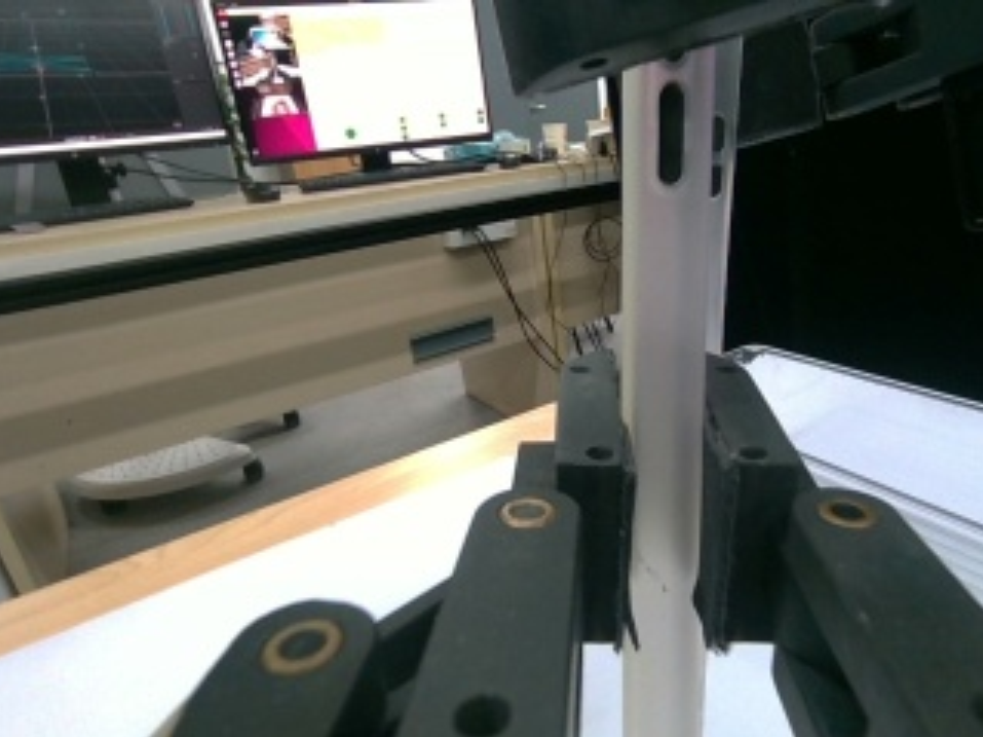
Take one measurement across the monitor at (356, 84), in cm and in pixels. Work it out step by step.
Real size ~ 60.7 cm
Opposite edges: (232, 84), (485, 84)
Apparent size = 485 - 232 = 253 px
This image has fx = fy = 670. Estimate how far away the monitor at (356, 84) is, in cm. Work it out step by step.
Depth = focal length * real size / apparent size = 670 * 60.7 / 253 = 160.7 cm
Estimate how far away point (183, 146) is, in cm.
153.2
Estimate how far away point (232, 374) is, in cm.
133.3
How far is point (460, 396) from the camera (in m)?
2.252
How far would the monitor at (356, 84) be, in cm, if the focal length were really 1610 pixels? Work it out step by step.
Depth = focal length * real size / apparent size = 1610 * 60.7 / 253 = 386.3 cm
